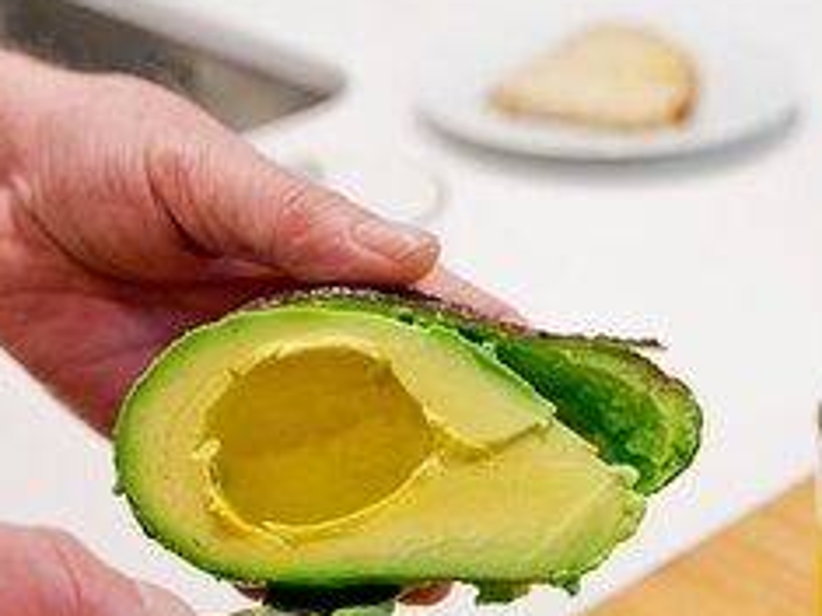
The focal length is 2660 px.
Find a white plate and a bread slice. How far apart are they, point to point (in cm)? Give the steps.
White plate: at (708, 127), depth ≈ 137.1 cm
Bread slice: at (606, 82), depth ≈ 139.1 cm
Offset in the image plane ≈ 5.8 cm
Depth offset = 139.1 − 137.1 = 2.0 cm
Total distance = √(offset in the image plane² + depth offset²) = √(5.8² + 2.0²) = 6.1 cm
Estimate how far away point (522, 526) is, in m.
0.86
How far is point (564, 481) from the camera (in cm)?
86.1
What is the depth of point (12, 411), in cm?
116.1
